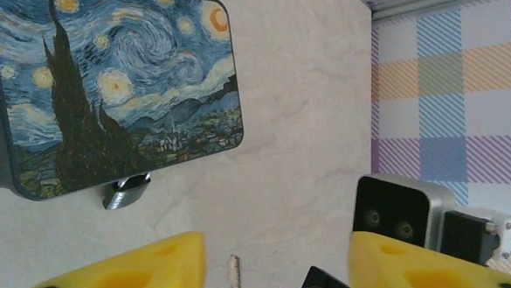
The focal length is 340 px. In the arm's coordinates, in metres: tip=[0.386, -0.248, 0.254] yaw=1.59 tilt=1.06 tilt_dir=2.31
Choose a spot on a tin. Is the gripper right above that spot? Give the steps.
Tin: pixel (113, 66)
Going straight down, the gripper lands at: (3, 207)
Offset right in the picture ≈ 0.028 m
Offset up in the picture ≈ 0.088 m
Picture right, in the arm's axes = (cos(yaw), sin(yaw)) = (cos(1.59), sin(1.59)) = (-0.019, 1.000)
Picture up, in the arm's axes = (-sin(yaw), cos(yaw)) = (-1.000, -0.019)
Move = offset right · picture right + offset up · picture up = 0.028 · (-0.019, 1.000) + 0.088 · (-1.000, -0.019) = (-0.089, 0.026) m
Goal = tip + move = (0.386, -0.248) + (-0.089, 0.026) = (0.297, -0.222) m
Length of the move = √((-0.089)² + 0.026²) = 0.093 m
Lined up (within 0.02 m)? 0.093 ≥ 0.02, so no
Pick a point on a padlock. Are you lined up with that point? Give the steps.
Padlock: pixel (127, 192)
Going straight down, the gripper lands at: (3, 207)
Offset right in the picture ≈ 0.070 m
Offset up in the picture ≈ 0.008 m
Picture right, in the arm's axes = (cos(yaw), sin(yaw)) = (cos(1.59), sin(1.59)) = (-0.019, 1.000)
Picture up, in the arm's axes = (-sin(yaw), cos(yaw)) = (-1.000, -0.019)
Move = offset right · picture right + offset up · picture up = 0.070 · (-0.019, 1.000) + 0.008 · (-1.000, -0.019) = (-0.009, 0.070) m
Goal = tip + move = (0.386, -0.248) + (-0.009, 0.070) = (0.377, -0.178) m
Length of the move = √((-0.009)² + 0.070²) = 0.071 m
Lined up (within 0.02 m)? 0.071 ≥ 0.02, so no
